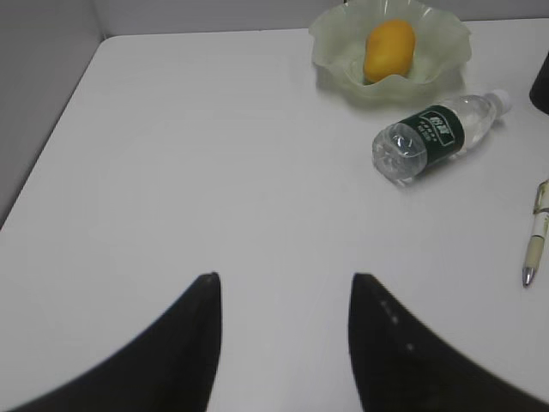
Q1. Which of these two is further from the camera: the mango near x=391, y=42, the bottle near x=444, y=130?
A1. the mango

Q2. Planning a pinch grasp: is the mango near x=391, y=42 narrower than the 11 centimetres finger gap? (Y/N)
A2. Y

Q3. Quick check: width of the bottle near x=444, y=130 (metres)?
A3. 0.055 metres

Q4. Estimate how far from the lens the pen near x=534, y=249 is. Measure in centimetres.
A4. 37.9 centimetres

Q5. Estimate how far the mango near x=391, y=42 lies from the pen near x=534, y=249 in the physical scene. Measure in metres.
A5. 0.303 metres

